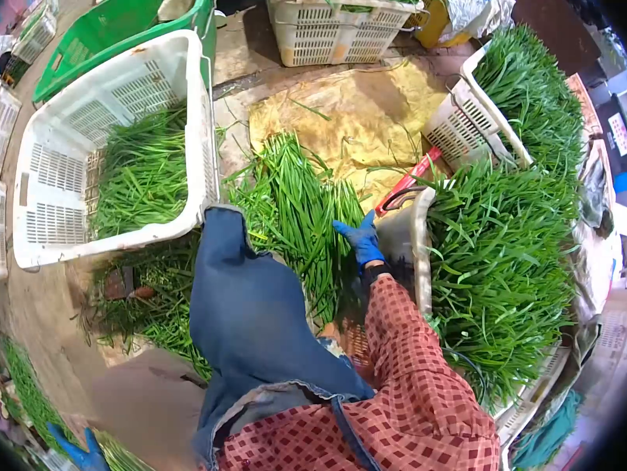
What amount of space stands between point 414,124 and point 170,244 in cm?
87.9

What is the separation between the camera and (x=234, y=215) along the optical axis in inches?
15.12

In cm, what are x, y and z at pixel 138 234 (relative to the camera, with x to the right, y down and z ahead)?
(-27.5, 0.3, 30.6)

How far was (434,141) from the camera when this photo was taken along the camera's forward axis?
2.341 ft

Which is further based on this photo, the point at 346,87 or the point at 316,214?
the point at 346,87

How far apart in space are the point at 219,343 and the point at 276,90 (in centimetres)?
77.1

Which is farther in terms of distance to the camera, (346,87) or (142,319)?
(346,87)

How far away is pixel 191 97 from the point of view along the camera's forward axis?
1.071 feet

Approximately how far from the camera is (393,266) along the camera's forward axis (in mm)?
523

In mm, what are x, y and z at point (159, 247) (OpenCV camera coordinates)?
(-421, 37, 563)

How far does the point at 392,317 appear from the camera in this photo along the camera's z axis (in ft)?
1.179

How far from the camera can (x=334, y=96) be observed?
0.724m

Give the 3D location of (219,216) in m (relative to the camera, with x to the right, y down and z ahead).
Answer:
(-0.147, -0.030, 0.359)

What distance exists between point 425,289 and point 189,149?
1.466 feet

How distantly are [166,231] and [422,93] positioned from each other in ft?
3.293

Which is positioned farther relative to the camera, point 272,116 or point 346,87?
point 346,87

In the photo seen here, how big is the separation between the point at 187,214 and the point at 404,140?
2.364ft

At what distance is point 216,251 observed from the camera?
1.008 ft

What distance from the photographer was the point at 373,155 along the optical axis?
28.59 inches

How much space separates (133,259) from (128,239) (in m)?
0.364

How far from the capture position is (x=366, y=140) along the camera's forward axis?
73.3cm
